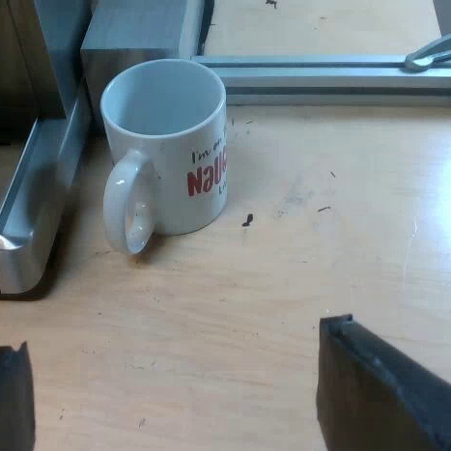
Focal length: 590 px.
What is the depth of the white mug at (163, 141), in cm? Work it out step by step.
Actual span ≈ 12.1 cm
Edge pixels: (162, 60), (166, 234)
Apparent span = √((166 − 162)² + (234 − 60)²) = 174 px
Depth = focal length × actual span / apparent span = 590 × 12.1 / 174 = 41.0 cm
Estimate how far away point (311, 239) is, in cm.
41.7
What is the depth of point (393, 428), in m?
0.084
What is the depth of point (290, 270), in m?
0.401
